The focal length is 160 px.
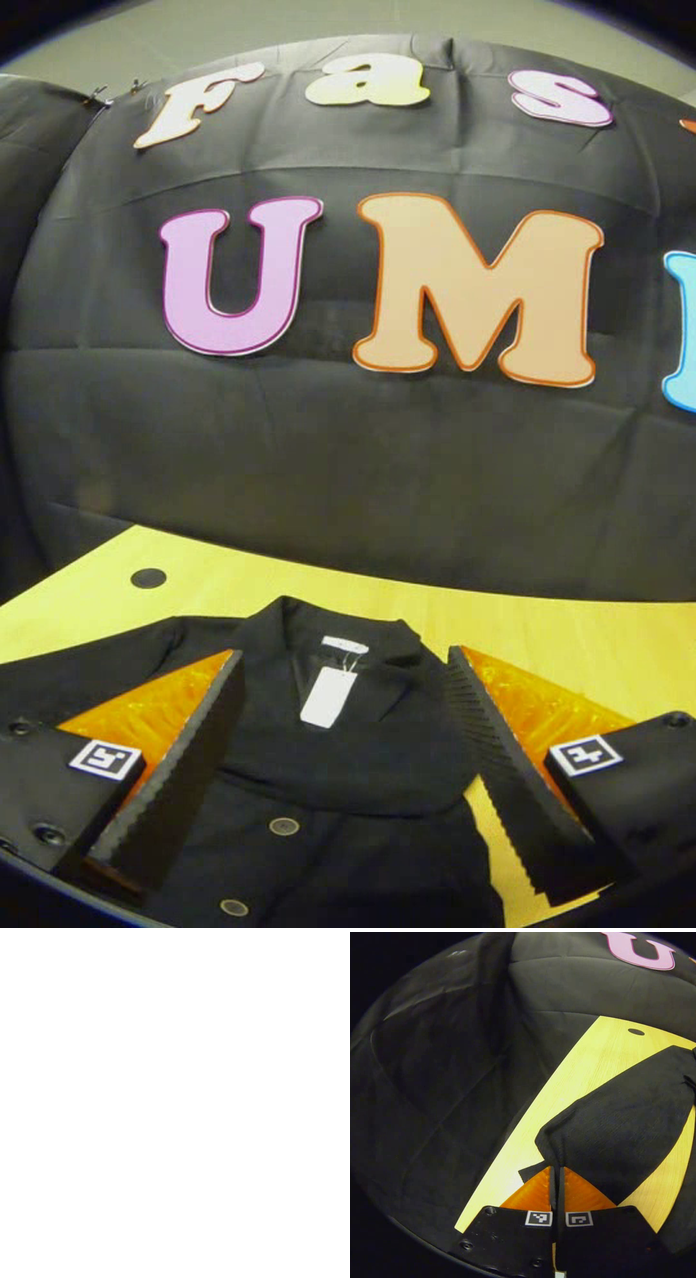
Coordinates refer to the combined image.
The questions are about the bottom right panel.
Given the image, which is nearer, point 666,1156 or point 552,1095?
point 666,1156

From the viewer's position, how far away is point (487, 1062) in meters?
0.534

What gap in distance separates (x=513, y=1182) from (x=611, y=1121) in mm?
138

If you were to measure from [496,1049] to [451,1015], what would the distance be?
0.845 feet

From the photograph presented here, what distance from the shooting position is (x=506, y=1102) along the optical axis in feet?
2.234

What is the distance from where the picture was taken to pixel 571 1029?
57.5 centimetres

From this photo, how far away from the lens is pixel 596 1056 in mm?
257

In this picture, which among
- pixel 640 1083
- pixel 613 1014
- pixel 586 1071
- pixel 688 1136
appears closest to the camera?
pixel 688 1136

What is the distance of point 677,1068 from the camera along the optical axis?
177 millimetres

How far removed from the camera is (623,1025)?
0.348 metres

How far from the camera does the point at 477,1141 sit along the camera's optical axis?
562 millimetres

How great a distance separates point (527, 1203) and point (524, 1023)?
772mm

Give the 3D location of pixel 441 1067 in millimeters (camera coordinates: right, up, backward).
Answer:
(-239, 116, -379)

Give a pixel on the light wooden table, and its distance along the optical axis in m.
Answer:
(588, 1071), 0.234 m

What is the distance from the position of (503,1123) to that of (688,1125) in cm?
66.0

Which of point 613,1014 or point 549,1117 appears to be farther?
point 613,1014

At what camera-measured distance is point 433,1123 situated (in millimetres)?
390

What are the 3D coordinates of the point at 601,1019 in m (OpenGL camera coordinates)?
(0.253, 0.354, -0.407)
